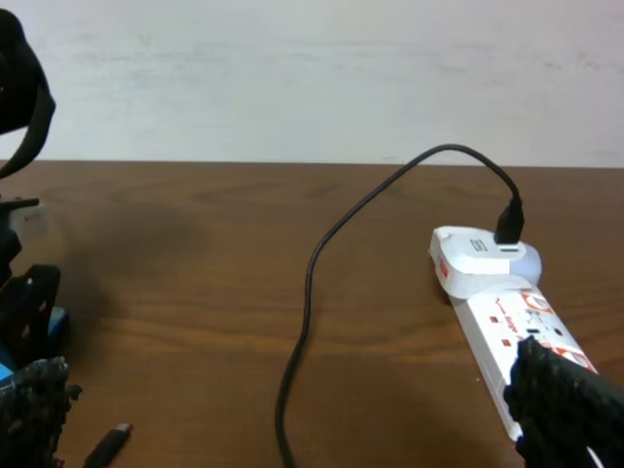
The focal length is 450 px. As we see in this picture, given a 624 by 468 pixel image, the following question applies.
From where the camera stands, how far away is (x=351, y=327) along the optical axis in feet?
1.13

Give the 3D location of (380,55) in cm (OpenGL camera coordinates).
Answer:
(7.9, 21.0, -53.4)

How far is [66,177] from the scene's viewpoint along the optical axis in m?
0.56

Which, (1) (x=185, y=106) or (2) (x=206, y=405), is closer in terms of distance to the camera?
(2) (x=206, y=405)

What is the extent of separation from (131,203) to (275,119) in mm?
209

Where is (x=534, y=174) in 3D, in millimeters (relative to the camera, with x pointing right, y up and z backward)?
(282, 76, -595)

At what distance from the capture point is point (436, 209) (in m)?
0.51

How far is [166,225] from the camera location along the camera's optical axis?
1.518ft

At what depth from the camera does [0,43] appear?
21.9 cm

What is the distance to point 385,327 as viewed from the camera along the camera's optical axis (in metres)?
0.34

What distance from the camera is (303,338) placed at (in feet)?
1.08

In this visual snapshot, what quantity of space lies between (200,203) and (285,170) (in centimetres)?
13.1

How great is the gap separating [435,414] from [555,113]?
0.45m

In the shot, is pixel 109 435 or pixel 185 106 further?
pixel 185 106

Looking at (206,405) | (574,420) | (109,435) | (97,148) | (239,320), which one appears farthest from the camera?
(97,148)

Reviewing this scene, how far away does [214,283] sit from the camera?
38.4 centimetres

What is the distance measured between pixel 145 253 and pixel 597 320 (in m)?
0.39

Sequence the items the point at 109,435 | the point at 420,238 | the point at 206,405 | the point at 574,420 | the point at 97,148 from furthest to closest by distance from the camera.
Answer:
1. the point at 97,148
2. the point at 420,238
3. the point at 206,405
4. the point at 109,435
5. the point at 574,420

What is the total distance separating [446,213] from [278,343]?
0.26 metres

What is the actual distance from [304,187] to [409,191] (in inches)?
4.91

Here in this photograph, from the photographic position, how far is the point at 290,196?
20.67 inches

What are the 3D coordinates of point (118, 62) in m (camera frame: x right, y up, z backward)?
(-0.241, 0.213, -0.535)

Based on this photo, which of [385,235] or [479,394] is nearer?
[479,394]
